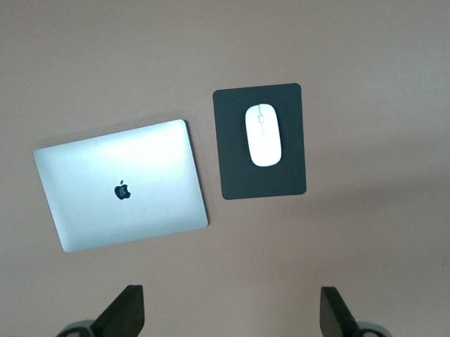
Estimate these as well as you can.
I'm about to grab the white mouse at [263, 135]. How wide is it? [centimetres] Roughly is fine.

6

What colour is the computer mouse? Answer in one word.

White

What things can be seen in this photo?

A laptop, a computer mouse on a mouse pad, and two dark gripper fingers are in view on a plain surface.

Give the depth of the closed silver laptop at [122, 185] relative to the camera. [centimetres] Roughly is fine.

58

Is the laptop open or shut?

Shut

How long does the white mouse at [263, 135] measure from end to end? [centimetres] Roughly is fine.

11

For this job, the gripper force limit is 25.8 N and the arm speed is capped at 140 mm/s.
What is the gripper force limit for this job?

The gripper force limit is 25.8 N.

